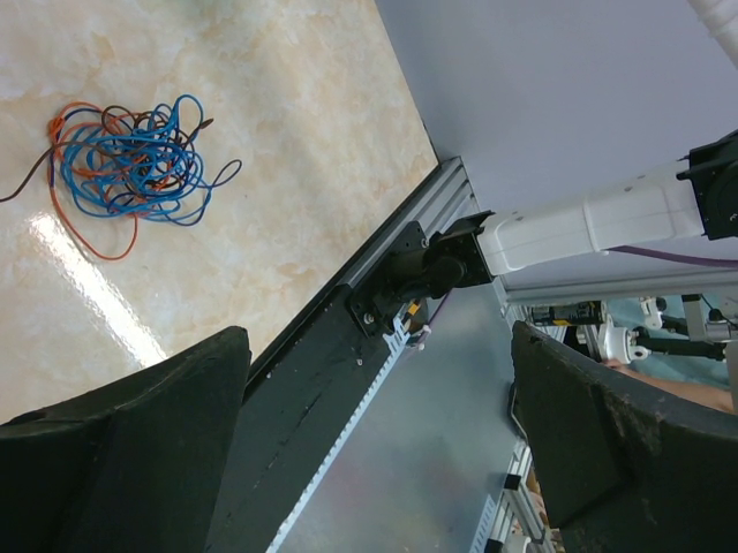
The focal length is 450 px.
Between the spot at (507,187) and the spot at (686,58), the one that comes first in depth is the spot at (686,58).
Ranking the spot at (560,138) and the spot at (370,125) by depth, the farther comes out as the spot at (560,138).
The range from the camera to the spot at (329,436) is 0.473 m.
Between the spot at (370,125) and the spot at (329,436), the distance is 0.394 m.
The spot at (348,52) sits 0.580 m from the camera.
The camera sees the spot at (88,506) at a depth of 0.069 m.
